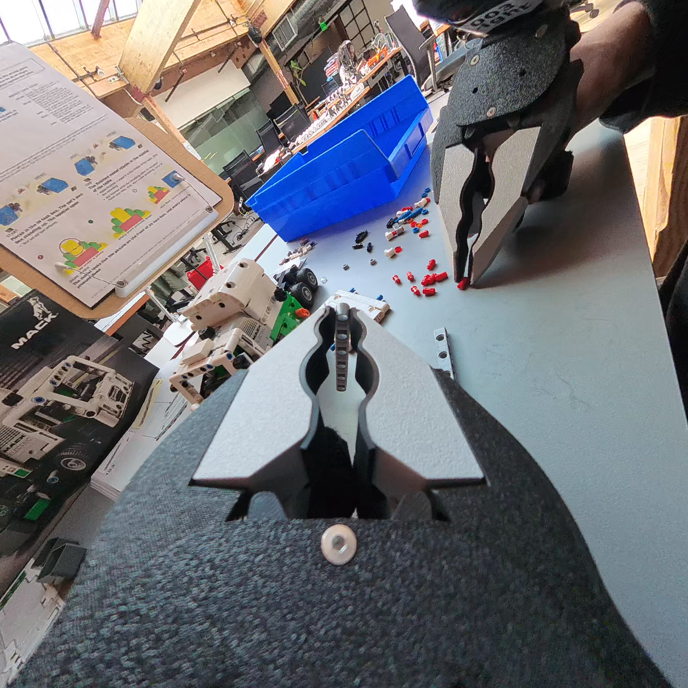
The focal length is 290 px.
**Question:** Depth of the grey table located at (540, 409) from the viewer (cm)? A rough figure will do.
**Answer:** 15 centimetres

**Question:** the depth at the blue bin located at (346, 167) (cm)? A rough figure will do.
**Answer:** 42 centimetres

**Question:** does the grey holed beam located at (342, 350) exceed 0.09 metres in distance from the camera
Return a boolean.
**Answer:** true

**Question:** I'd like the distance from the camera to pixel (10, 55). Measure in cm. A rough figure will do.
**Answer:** 49 centimetres

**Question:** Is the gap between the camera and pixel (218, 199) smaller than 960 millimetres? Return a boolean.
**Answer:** true

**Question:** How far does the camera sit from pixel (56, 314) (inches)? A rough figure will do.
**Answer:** 14 inches

